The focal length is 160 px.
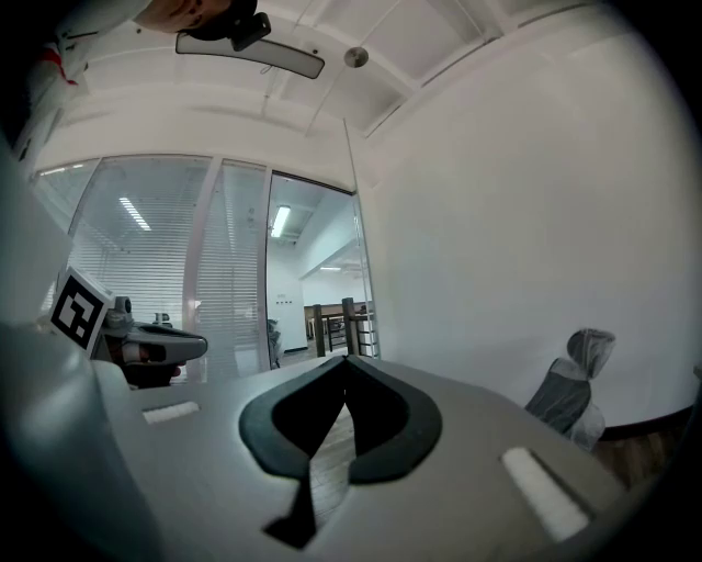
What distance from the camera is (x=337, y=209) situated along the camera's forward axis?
274.9cm

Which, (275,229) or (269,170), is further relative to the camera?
(275,229)

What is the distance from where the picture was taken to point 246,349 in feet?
2.73

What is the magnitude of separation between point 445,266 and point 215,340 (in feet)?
5.20

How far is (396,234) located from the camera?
5.036 feet

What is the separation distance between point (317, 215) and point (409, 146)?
7.849 ft

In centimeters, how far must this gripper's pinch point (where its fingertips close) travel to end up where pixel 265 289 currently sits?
102.0

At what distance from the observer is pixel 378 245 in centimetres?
163.1

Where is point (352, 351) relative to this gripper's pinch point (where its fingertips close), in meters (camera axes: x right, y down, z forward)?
(0.054, 1.078, 2.228)

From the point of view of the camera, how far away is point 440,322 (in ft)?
3.76

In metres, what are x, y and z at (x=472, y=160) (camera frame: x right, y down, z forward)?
(0.919, -0.863, 0.920)

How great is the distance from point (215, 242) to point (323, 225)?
2463 millimetres

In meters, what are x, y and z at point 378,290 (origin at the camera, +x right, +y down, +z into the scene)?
(0.270, 0.131, 1.493)

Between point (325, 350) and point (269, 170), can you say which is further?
point (325, 350)

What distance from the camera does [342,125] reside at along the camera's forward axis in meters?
1.84

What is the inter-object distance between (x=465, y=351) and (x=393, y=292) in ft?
2.63

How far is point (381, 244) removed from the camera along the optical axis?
1.65 m

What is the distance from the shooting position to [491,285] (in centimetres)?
86.2

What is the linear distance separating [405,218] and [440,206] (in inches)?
13.79

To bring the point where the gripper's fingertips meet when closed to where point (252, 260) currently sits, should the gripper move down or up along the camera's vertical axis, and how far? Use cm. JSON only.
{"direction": "up", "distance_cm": 15.1}

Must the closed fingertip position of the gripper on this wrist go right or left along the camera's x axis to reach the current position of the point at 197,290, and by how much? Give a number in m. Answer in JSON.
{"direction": "left", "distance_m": 0.850}

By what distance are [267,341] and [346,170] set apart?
69.56 inches

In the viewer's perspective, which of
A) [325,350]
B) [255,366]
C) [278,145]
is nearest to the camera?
[255,366]

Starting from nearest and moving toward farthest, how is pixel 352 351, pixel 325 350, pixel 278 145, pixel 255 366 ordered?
pixel 255 366 < pixel 278 145 < pixel 352 351 < pixel 325 350

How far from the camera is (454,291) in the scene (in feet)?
3.52

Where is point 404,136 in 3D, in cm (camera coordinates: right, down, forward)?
(59.4, -151.4, 143.5)

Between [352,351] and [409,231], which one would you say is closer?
[409,231]
